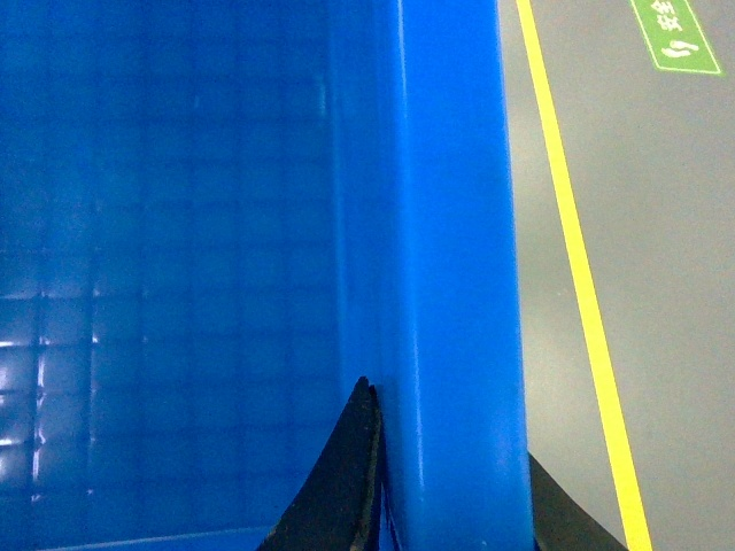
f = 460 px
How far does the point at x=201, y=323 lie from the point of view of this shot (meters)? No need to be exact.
I'd say 0.21 meters.
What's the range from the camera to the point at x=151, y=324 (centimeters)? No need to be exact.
Approximately 21 centimeters.
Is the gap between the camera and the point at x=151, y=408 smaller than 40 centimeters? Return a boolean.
true
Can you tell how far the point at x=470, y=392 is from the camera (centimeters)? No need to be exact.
Roughly 6 centimeters from the viewpoint.
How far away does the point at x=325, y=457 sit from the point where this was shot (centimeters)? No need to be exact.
7 centimeters or so.
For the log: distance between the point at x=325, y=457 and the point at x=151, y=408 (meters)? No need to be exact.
Estimated: 0.17 meters.
